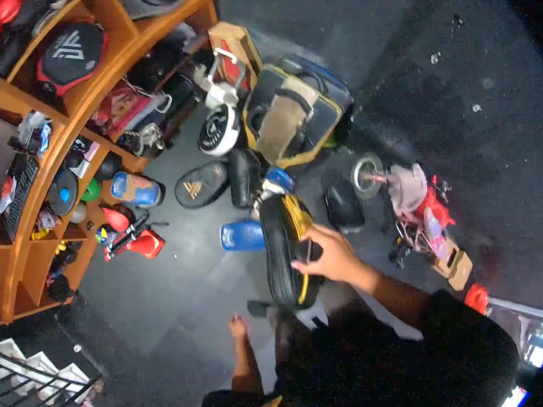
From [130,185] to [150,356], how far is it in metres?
1.231

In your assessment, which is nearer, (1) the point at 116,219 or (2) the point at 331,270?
(2) the point at 331,270

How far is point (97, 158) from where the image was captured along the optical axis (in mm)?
986

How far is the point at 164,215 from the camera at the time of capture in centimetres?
133.3

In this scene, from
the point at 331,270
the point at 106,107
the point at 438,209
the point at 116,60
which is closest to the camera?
the point at 331,270

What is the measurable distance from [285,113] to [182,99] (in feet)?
2.312

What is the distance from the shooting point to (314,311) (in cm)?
71.8

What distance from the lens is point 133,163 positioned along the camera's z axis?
1222 millimetres

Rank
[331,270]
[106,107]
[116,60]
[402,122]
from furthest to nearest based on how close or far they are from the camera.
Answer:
[402,122]
[106,107]
[116,60]
[331,270]

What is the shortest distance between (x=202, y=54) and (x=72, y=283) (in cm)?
199.4

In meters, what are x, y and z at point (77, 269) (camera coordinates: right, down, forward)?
(-1.463, 0.511, 1.166)

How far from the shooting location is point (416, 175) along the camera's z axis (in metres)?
0.821

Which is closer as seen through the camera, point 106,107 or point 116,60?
point 116,60

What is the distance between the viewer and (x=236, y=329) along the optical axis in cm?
70.2

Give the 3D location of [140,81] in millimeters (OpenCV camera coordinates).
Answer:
(-688, -691, 938)

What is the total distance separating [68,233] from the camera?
108.6cm

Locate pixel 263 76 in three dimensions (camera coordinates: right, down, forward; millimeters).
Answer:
(-17, -667, 1044)

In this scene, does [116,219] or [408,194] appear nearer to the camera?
[408,194]

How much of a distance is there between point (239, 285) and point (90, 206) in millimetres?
1175

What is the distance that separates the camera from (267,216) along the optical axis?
1.975 feet

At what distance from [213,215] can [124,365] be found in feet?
4.662

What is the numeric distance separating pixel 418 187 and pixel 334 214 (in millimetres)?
604

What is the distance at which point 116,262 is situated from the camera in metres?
1.256
